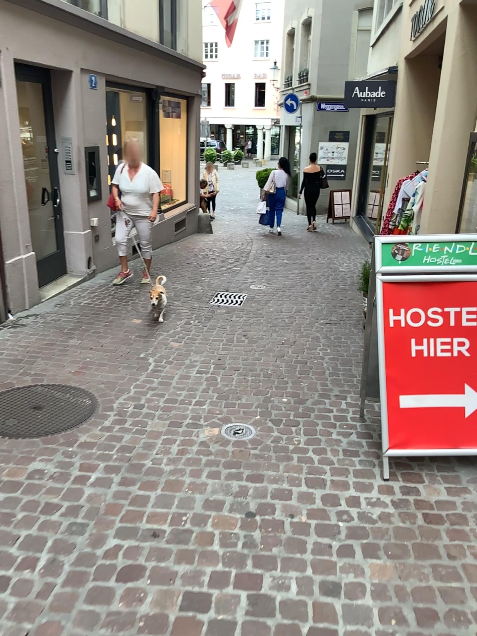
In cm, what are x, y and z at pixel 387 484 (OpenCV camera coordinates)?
(72, 83, 254)

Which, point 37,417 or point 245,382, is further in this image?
point 245,382

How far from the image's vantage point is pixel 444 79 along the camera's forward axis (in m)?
4.30

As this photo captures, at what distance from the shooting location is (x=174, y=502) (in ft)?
7.97

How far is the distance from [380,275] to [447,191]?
2.25 meters

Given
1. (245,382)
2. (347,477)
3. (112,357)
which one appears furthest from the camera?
(112,357)

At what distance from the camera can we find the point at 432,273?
2.64 m

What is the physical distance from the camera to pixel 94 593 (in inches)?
75.1

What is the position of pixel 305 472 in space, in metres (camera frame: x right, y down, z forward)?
(0.34, 0.81, 2.66)

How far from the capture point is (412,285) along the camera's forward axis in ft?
8.73

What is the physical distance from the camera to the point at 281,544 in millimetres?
2148

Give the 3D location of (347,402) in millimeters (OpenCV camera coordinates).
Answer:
(722, 599, 3461)

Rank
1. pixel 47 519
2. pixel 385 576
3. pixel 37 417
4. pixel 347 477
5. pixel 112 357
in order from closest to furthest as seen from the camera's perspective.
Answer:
pixel 385 576 → pixel 47 519 → pixel 347 477 → pixel 37 417 → pixel 112 357

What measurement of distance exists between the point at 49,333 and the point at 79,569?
2844mm

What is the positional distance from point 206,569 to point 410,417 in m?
1.25

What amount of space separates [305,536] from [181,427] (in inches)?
45.1

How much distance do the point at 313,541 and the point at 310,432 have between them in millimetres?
951

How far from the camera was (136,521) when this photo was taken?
2285mm

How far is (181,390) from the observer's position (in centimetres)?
363

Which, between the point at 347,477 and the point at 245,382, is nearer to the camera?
the point at 347,477

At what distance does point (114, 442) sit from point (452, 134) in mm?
3532

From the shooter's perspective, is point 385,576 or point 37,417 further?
point 37,417

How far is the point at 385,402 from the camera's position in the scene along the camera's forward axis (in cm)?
263
